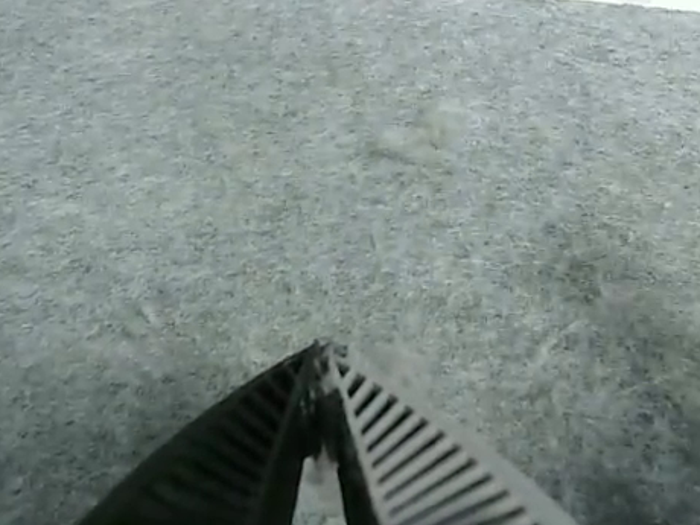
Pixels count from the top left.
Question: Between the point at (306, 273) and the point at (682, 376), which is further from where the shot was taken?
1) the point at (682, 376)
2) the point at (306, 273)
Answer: 2

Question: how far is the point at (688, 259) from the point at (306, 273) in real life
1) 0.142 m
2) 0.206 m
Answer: 1

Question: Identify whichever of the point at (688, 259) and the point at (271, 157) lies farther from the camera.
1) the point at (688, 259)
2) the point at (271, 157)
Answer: 2

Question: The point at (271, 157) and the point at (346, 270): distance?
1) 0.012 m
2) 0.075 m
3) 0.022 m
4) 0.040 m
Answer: 2

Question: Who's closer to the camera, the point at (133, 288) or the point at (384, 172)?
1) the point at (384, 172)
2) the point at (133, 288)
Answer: 2

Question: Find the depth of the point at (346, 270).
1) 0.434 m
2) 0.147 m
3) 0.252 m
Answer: 3

